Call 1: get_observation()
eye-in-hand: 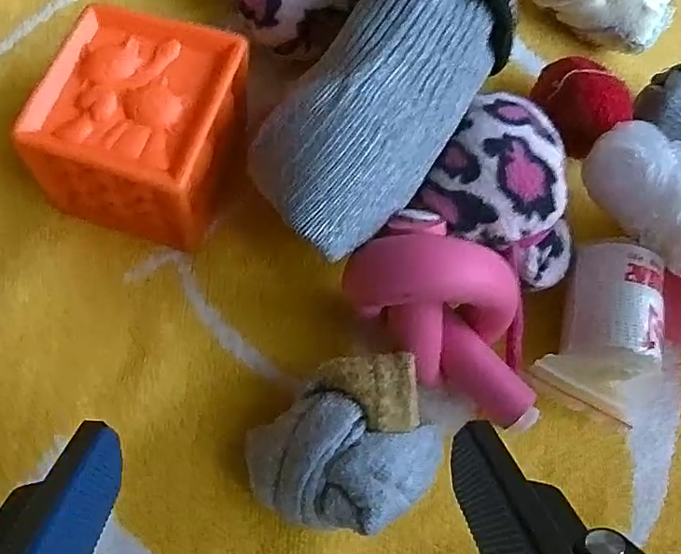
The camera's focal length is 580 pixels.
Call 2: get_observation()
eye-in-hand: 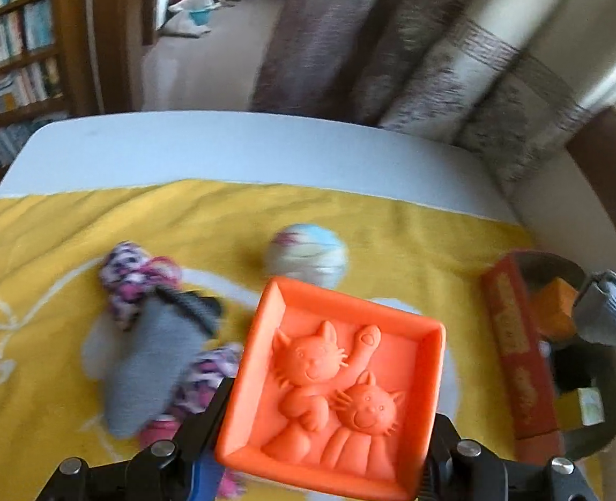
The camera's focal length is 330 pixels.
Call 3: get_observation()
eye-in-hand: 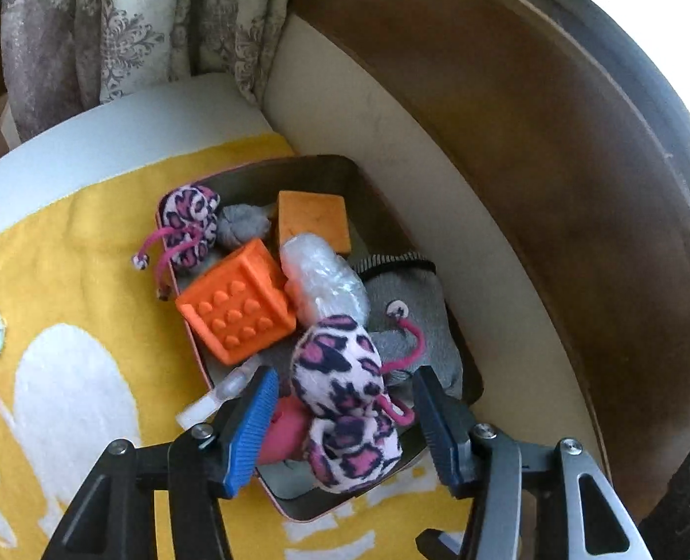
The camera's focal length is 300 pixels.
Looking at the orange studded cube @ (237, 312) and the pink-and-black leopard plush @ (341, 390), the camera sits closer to the pink-and-black leopard plush.
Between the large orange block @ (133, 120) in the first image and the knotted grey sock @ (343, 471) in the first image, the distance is 106 mm.
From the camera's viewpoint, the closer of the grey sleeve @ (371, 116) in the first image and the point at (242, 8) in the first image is the grey sleeve @ (371, 116) in the first image.
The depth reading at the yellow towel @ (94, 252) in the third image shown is 200 mm.
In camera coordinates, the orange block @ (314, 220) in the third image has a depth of 221 mm.
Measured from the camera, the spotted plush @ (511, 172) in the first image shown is 154 mm away.
